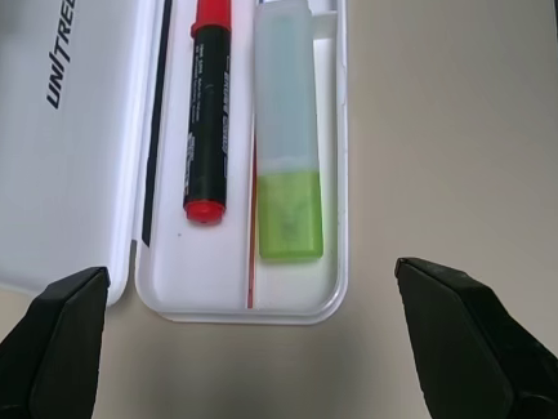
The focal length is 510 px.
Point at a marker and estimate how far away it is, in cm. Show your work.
Position in the image: (206, 157)
Edge pixels: (190, 99), (226, 101)
Span in pixels = sqrt((226 - 190)^2 + (101 - 99)^2) = 36 px
True span: about 1.6 cm
Depth = focal length * true span / span in pixels = 510 * 1.6 / 36 = 22.7 cm
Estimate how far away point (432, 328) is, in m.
0.104
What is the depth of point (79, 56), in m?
0.204
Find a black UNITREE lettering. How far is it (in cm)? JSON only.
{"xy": [57, 54], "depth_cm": 19.3}
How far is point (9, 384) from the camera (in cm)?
8.1
